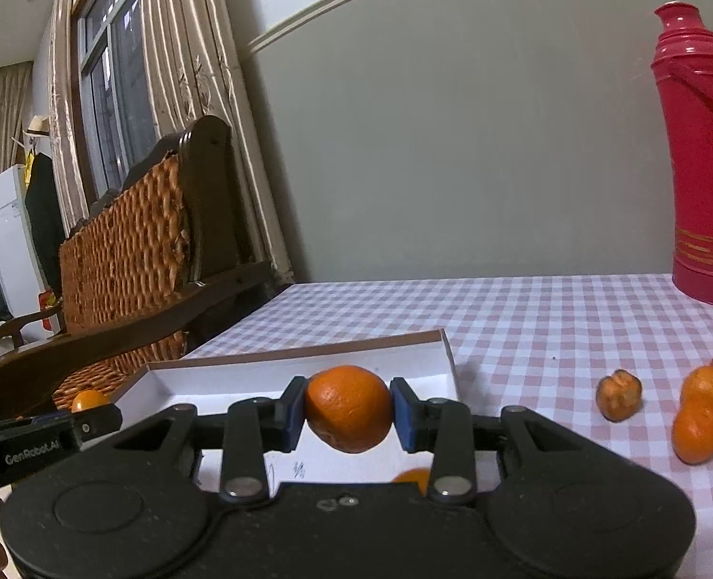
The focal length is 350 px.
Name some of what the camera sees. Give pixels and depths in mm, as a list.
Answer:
- mandarin (349, 408): 118 mm
- box (446, 353): 259 mm

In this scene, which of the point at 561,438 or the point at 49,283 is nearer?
the point at 561,438

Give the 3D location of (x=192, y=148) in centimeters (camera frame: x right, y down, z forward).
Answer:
(-31.8, -27.7, 60.2)

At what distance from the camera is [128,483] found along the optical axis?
4.8 centimetres

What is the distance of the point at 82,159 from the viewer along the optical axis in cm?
140.2

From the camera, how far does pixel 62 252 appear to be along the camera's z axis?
53.55 inches

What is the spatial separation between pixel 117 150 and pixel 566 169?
6.516ft

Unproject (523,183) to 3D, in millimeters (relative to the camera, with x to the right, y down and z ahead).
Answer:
(248, -159, 472)

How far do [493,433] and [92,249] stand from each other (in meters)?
1.371

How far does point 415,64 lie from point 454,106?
0.324 feet

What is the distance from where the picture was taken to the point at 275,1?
22.74 inches

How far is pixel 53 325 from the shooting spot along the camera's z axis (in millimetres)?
1638

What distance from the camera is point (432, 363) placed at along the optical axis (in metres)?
0.296

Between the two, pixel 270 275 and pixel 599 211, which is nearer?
pixel 599 211

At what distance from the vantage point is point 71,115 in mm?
1301

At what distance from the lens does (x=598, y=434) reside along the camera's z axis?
0.183 meters

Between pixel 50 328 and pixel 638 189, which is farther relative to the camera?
pixel 50 328

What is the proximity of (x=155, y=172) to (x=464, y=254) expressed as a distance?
67.0 cm
